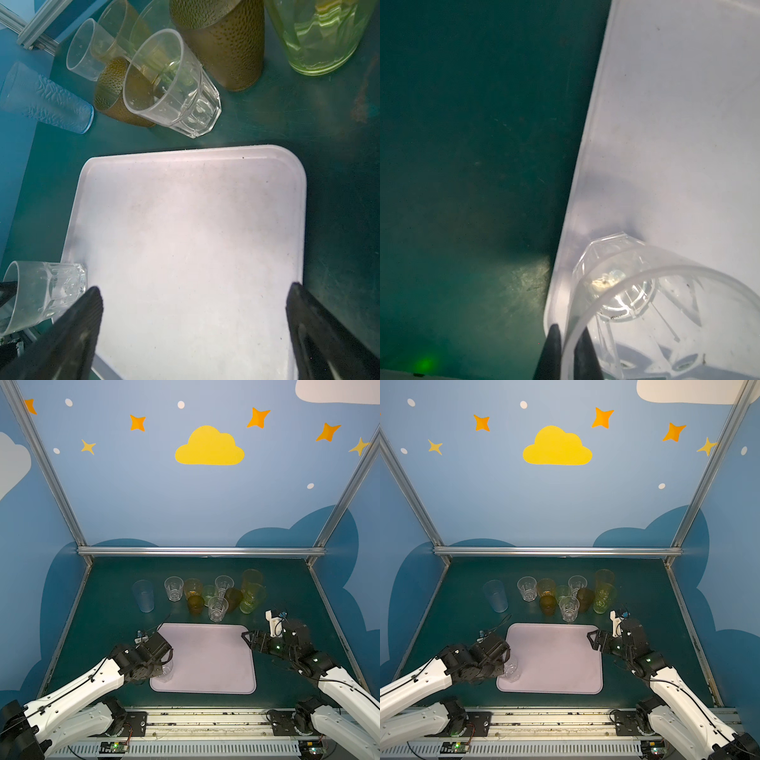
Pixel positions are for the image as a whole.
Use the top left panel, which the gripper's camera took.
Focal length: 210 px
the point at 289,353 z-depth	18 centimetres
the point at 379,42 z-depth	17 centimetres
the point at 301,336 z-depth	9 centimetres
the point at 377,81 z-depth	17 centimetres
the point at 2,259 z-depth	63 centimetres
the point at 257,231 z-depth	20 centimetres
